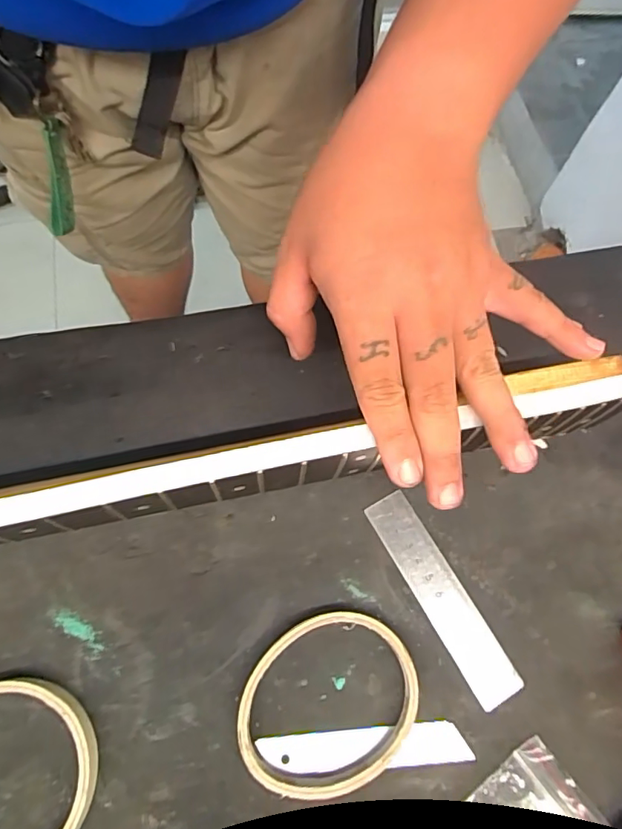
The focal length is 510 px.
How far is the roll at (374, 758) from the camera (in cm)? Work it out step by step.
Edges: (328, 611), (327, 800)
Actual size ≈ 9.5 cm
Size in the image = √((328 - 327)² + (800 - 611)²) = 189 px
Depth = focal length · actual size / size in the image = 510 · 9.5 / 189 = 25.6 cm
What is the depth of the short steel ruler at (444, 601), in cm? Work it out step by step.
Edges: (378, 500), (505, 701)
Actual size ≈ 13.1 cm
Size in the image = √((505 - 378)² + (701 - 500)²) = 238 px
Depth = focal length · actual size / size in the image = 510 · 13.1 / 238 = 28.1 cm
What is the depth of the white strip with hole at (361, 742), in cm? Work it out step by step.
Edges: (261, 757), (465, 740)
Actual size ≈ 10.3 cm
Size in the image = √((465 - 261)² + (757 - 740)²) = 205 px
Depth = focal length · actual size / size in the image = 510 · 10.3 / 205 = 25.6 cm
